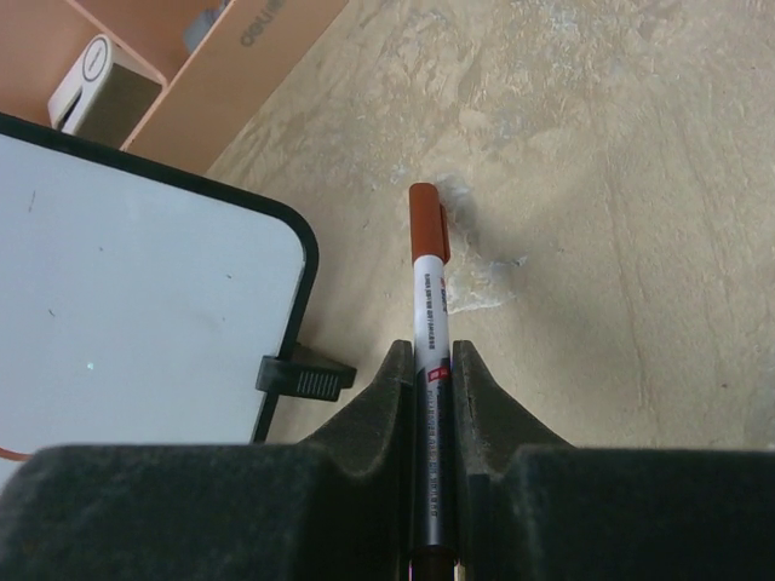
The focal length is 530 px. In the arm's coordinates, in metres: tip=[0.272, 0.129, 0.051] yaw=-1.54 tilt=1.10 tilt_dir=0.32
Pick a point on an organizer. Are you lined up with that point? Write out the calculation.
Organizer: at (3, 47)
Spot straight below the gripper: (500, 355)
Error right in the image ≈ -0.206 m
Error up in the image ≈ 0.140 m
Image right, in the arm's axes = (cos(yaw), sin(yaw)) = (cos(-1.54), sin(-1.54)) = (0.031, -1.000)
Image up, in the arm's axes = (-sin(yaw), cos(yaw)) = (1.000, 0.031)
Move = error right * image right + error up * image up = -0.206 * (0.031, -1.000) + 0.140 * (1.000, 0.031) = (0.134, 0.210) m
Goal = tip + move = (0.272, 0.129) + (0.134, 0.210) = (0.406, 0.339) m
Distance to move = sqrt(0.134^2 + 0.210^2) = 0.249 m
Lined up (within 0.02 m)? 0.249 >= 0.02, so no
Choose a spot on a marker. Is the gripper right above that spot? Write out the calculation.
Marker: at (434, 533)
Spot straight below the gripper: (500, 355)
Error right in the image ≈ 0.027 m, after correcting for the viewing angle (in raw pixels, the point is left of the landing spot)
Error up in the image ≈ -0.034 m
Image right, in the arm's axes = (cos(yaw), sin(yaw)) = (cos(-1.54), sin(-1.54)) = (0.031, -1.000)
Image up, in the arm's axes = (-sin(yaw), cos(yaw)) = (1.000, 0.031)
Move = error right * image right + error up * image up = 0.027 * (0.031, -1.000) + (-0.034) * (1.000, 0.031) = (-0.033, -0.028) m
Goal = tip + move = (0.272, 0.129) + (-0.033, -0.028) = (0.239, 0.101) m
Distance to move = sqrt((-0.033)^2 + (-0.028)^2) = 0.043 m
Lined up (within 0.02 m)? 0.043 >= 0.02, so no
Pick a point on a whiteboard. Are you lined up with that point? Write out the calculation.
Whiteboard: at (113, 295)
Spot straight below the gripper: (500, 355)
Error right in the image ≈ -0.101 m
Error up in the image ≈ 0.019 m
Image right, in the arm's axes = (cos(yaw), sin(yaw)) = (cos(-1.54), sin(-1.54)) = (0.031, -1.000)
Image up, in the arm's axes = (-sin(yaw), cos(yaw)) = (1.000, 0.031)
Move = error right * image right + error up * image up = -0.101 * (0.031, -1.000) + 0.019 * (1.000, 0.031) = (0.016, 0.102) m
Goal = tip + move = (0.272, 0.129) + (0.016, 0.102) = (0.288, 0.231) m
Distance to move = sqrt(0.016^2 + 0.102^2) = 0.103 m
Lined up (within 0.02 m)? 0.103 >= 0.02, so no
